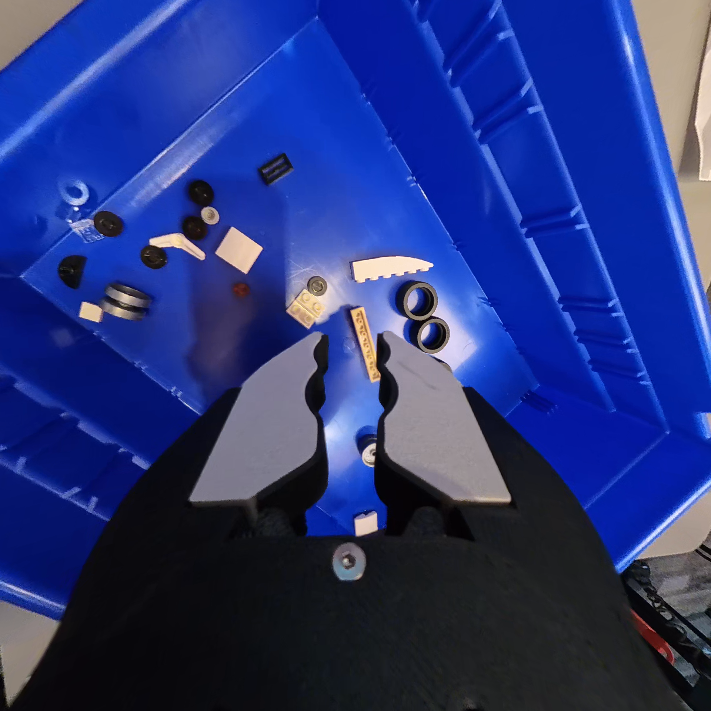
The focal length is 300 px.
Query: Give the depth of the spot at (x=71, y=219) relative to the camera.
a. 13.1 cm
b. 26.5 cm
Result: a
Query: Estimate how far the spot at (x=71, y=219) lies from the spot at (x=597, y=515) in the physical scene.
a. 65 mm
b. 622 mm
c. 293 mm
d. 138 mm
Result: c
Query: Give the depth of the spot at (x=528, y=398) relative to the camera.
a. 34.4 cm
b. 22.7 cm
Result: b
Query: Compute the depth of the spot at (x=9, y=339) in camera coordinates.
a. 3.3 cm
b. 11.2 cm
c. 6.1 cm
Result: b
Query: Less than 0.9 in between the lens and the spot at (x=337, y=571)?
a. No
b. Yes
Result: a
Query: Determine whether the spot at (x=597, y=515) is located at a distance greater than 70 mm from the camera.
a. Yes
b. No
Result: a
